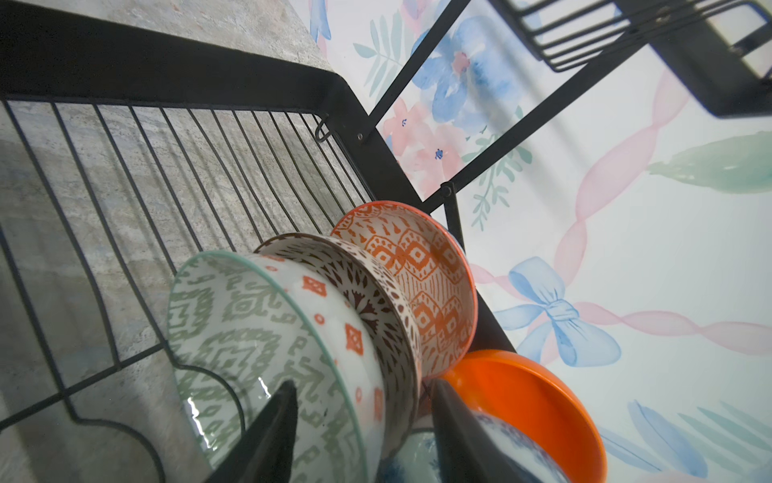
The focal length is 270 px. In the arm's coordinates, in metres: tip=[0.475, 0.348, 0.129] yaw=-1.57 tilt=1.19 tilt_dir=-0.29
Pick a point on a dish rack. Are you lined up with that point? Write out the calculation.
Dish rack: pixel (186, 146)
Spot straight below the gripper: (362, 396)
Offset right in the image ≈ -0.099 m
Offset up in the image ≈ 0.174 m
Image right, in the arm's axes = (cos(yaw), sin(yaw)) = (cos(-1.57), sin(-1.57)) = (0.001, -1.000)
Image up, in the arm's axes = (-sin(yaw), cos(yaw)) = (1.000, 0.001)
Move = offset right · image right + offset up · image up = -0.099 · (0.001, -1.000) + 0.174 · (1.000, 0.001) = (0.174, 0.099) m
New position = tip + move = (0.475, 0.348) + (0.174, 0.099) = (0.649, 0.447) m
Length of the move = √(0.174² + 0.099²) = 0.200 m
Lined up (within 0.02 m)? 0.200 ≥ 0.02, so no
